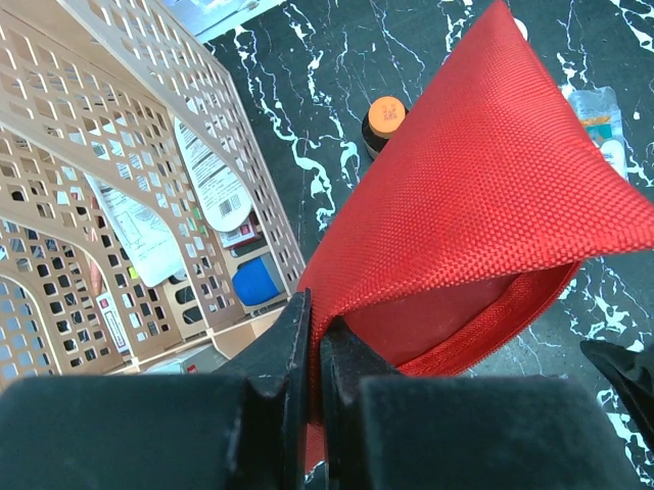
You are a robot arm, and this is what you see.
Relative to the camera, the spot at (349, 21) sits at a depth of 41.3cm.
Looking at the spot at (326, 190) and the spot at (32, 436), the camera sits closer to the spot at (32, 436).
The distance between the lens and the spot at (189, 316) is 44.9cm.
